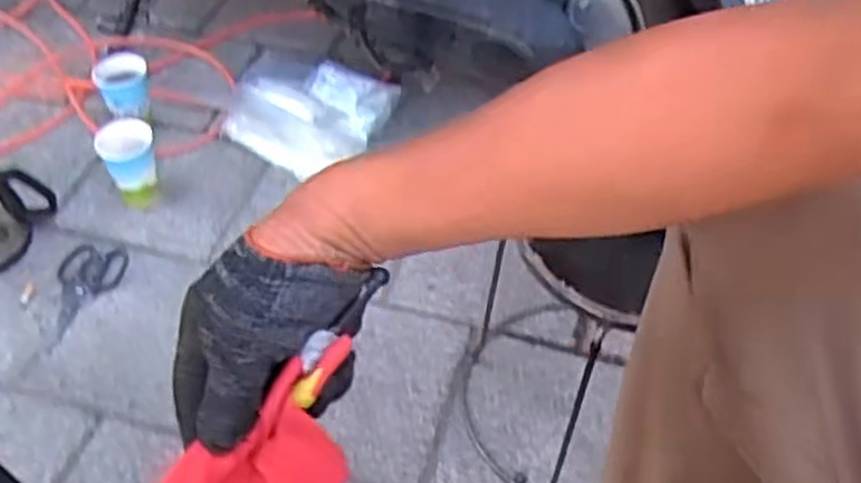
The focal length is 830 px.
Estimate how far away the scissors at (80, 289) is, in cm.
108.0
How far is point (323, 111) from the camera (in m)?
1.24
